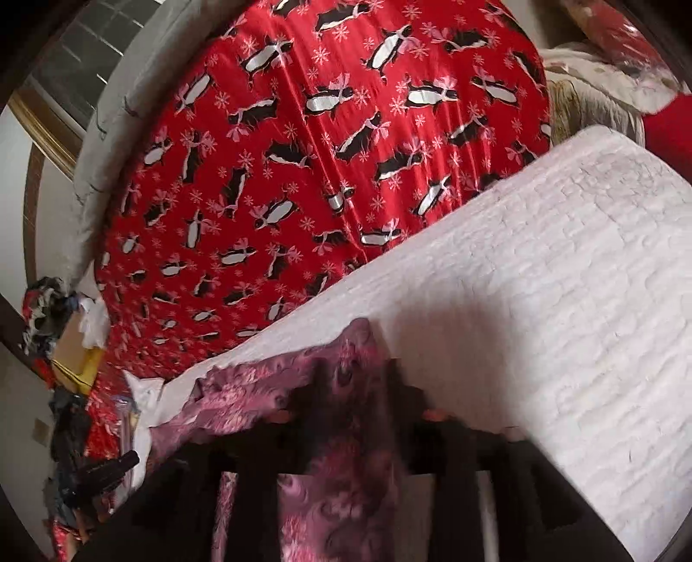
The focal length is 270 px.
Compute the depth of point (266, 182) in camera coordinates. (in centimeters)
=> Point (266, 182) sits about 25.0 centimeters away.
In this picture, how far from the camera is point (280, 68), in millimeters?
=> Estimated at 170 millimeters.
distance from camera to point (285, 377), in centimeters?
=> Somewhere near 20.5 centimeters.
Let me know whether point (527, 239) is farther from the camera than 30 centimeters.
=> No
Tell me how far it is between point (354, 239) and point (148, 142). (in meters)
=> Somewhere around 0.276 meters.
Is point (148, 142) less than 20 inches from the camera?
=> Yes
